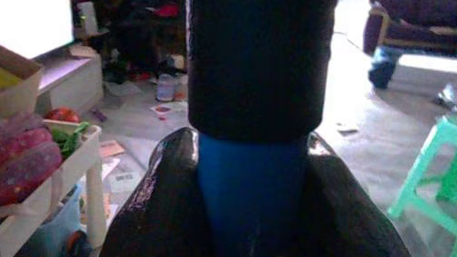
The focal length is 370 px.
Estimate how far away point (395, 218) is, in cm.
130.9
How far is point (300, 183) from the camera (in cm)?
6.6
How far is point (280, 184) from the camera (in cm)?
6.3
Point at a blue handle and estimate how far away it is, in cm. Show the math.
Pixel: (252, 198)
Endpoints: (205, 205), (296, 210)
Size in pixels = sqrt((296 - 205)^2 + (210 - 205)^2) = 91 px
Real size: about 1.6 cm
Distance from the camera = focal length * real size / size in pixels = 370 * 1.6 / 91 = 6.5 cm
